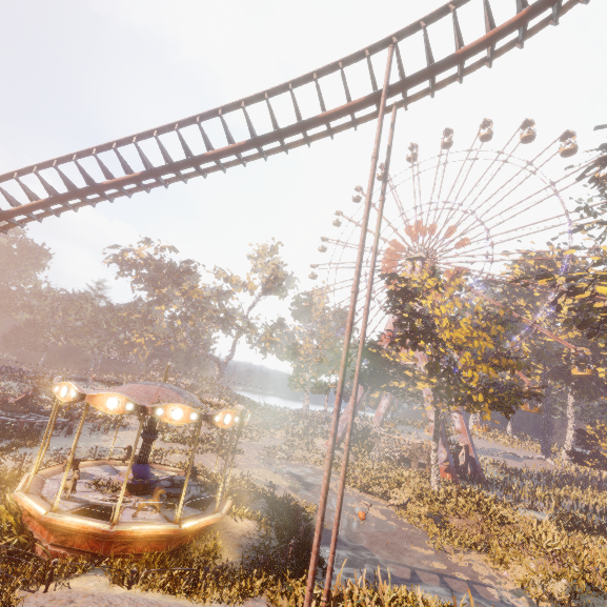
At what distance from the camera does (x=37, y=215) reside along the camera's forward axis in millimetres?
15296

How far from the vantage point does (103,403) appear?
1055 centimetres

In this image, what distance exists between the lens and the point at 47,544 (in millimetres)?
9919

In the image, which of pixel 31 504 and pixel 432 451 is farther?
pixel 432 451

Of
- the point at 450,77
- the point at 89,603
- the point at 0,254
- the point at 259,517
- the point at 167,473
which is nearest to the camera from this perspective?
the point at 89,603

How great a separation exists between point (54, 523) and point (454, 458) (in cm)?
3739

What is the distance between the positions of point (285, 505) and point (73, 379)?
12140mm

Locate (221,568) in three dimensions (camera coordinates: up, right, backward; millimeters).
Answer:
(-7902, -2460, -9795)

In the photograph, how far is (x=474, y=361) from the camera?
26.4 meters

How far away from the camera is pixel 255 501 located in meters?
17.3

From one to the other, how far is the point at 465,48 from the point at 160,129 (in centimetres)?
1063

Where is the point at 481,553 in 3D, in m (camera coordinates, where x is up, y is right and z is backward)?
(-14.05, 9.92, -19.00)

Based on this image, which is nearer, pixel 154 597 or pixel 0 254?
pixel 154 597

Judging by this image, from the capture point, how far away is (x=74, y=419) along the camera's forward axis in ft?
96.8

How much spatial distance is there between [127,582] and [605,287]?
29.0m

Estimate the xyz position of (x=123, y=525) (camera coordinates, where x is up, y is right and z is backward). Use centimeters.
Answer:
(-679, -551, -996)

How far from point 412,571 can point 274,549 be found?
25.7ft

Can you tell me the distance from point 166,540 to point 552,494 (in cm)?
4522

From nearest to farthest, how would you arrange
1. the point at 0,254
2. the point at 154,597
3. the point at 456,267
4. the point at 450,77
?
the point at 154,597 → the point at 450,77 → the point at 456,267 → the point at 0,254

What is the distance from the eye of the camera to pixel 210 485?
1553 centimetres

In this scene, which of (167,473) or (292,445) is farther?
(292,445)

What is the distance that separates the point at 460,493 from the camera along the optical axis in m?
26.4

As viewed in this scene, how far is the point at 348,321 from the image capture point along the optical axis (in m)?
8.41
